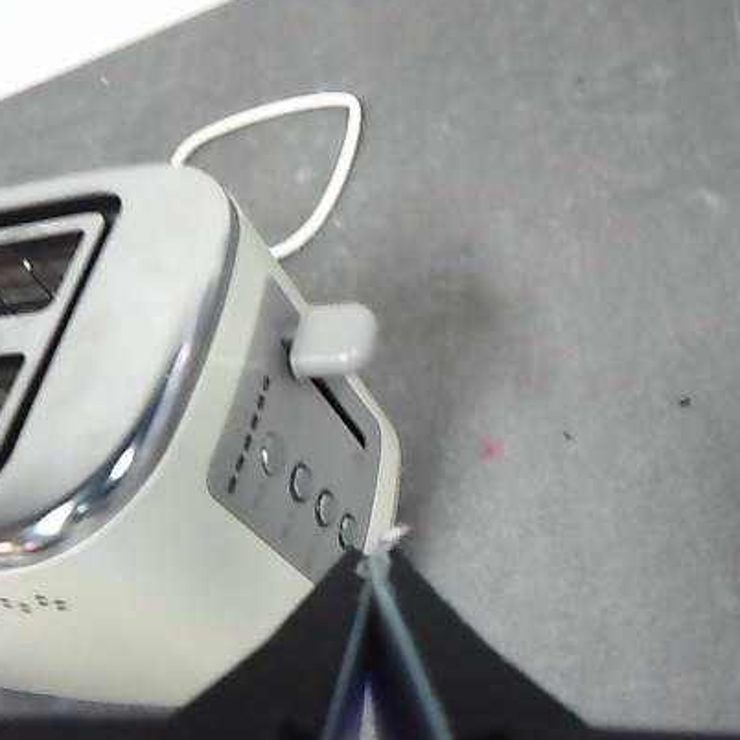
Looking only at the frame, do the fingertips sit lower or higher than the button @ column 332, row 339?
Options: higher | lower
lower
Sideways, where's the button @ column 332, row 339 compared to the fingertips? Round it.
Left: 2 cm
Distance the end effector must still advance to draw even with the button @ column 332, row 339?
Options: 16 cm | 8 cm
16 cm
